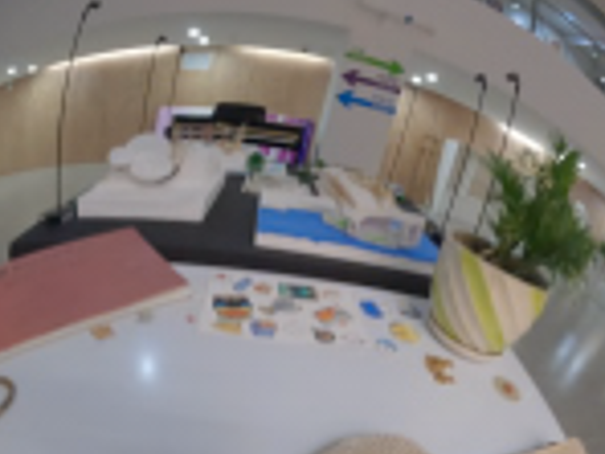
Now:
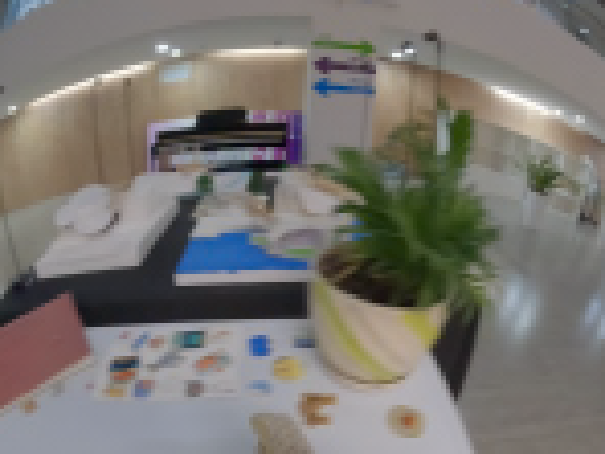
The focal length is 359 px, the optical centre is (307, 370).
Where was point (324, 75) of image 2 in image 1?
[350, 87]
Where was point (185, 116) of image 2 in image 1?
[200, 105]
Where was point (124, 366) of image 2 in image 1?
[230, 304]
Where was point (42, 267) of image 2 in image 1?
[84, 206]
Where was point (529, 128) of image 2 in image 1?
[528, 168]
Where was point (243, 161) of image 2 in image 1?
hidden
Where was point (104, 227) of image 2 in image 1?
[162, 177]
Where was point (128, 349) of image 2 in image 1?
[231, 289]
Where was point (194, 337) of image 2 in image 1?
[302, 290]
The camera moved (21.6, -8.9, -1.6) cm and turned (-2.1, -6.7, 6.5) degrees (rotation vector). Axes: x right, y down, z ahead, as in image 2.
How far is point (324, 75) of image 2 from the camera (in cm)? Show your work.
In image 1: (350, 87)
Lens distortion: too large to triangulate
Estimated depth ≈ 235.7 cm
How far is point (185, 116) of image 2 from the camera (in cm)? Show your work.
In image 1: (200, 105)
Lens distortion: too large to triangulate
Estimated depth ≈ 396.6 cm
